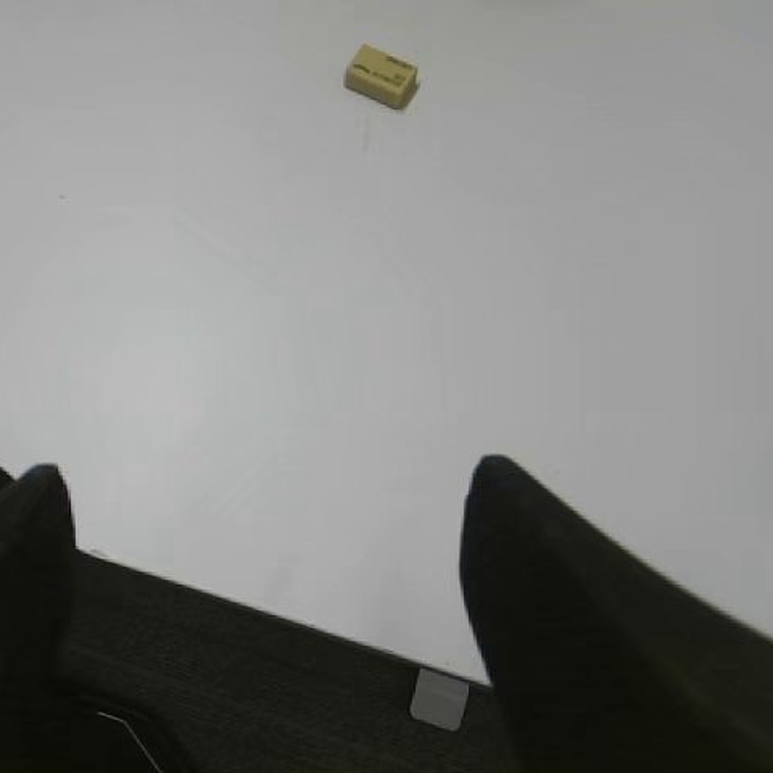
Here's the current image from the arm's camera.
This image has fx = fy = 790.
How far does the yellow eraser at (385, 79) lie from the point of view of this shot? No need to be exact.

Looks like 39 cm.

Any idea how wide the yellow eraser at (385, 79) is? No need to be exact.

Roughly 2 cm.

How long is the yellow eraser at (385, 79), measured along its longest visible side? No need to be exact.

Around 3 cm, longest side.

